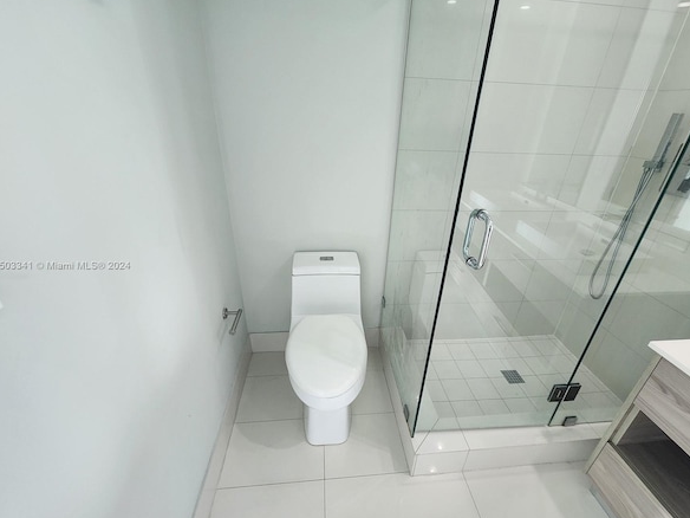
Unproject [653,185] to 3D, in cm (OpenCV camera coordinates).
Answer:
(132, -31, 132)

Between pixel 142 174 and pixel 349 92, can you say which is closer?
pixel 142 174

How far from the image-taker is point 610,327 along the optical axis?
1.65 meters

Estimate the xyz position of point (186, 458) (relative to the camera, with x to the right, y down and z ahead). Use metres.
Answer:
(-0.55, 0.70, 1.13)

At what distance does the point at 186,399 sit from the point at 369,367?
1.18 m

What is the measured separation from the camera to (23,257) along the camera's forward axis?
536 mm

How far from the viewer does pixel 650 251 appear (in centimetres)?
146

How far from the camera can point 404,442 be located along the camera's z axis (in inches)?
59.9

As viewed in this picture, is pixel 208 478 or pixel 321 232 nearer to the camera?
pixel 208 478

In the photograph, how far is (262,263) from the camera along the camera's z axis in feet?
6.14

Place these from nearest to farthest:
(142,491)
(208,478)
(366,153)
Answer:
(142,491), (208,478), (366,153)

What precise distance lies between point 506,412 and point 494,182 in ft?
3.59

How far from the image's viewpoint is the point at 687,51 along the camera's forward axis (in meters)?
1.25

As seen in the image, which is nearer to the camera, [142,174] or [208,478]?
[142,174]

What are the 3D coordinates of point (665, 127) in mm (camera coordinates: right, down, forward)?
(1337, -548, 1295)

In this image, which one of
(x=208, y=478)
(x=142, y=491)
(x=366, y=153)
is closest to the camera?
(x=142, y=491)

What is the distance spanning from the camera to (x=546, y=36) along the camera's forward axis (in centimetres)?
131

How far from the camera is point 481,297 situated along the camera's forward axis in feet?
5.38

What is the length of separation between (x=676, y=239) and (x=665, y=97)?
2.01 ft

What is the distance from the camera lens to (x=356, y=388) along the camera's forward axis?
137cm

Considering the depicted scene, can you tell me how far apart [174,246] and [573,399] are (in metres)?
1.85

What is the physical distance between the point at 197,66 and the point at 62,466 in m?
1.34

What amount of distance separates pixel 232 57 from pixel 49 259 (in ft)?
3.91
